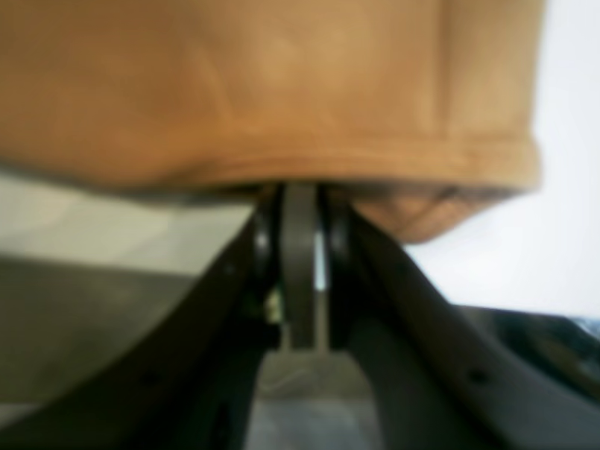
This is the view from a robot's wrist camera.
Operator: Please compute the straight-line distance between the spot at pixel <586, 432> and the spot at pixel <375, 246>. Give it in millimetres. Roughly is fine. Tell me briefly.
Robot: Roughly 48 mm.
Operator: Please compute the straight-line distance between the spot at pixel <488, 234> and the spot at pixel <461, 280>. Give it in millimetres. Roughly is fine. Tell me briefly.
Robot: Roughly 21 mm.
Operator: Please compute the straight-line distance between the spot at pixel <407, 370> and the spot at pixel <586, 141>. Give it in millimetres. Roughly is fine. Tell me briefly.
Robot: Roughly 113 mm.
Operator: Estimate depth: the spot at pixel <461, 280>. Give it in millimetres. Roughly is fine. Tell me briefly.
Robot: 156 mm from the camera.
